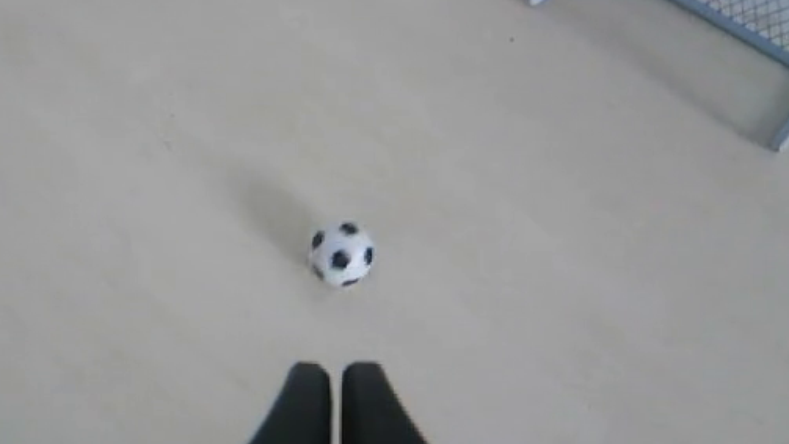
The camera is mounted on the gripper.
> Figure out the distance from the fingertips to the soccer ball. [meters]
0.309 m.
